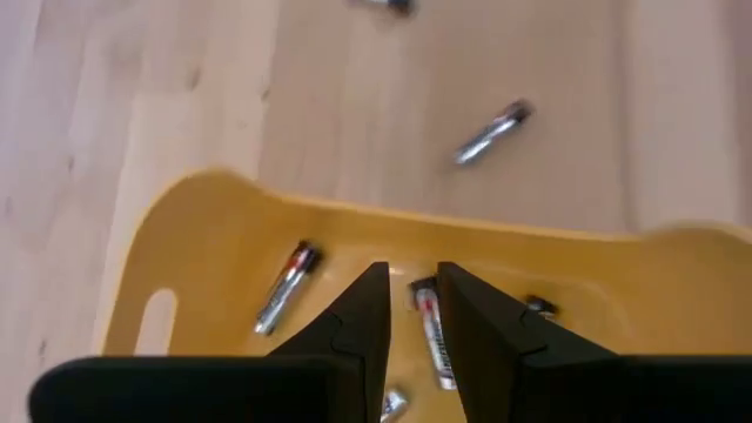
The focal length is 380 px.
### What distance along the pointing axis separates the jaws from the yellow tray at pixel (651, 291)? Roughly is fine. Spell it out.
Forty-two millimetres

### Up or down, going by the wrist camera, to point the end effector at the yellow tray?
Down

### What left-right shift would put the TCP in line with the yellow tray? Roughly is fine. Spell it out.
Right one hundred four millimetres

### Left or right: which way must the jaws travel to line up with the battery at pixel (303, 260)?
Left

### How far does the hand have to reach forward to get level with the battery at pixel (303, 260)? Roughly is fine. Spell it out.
Eighty-three millimetres

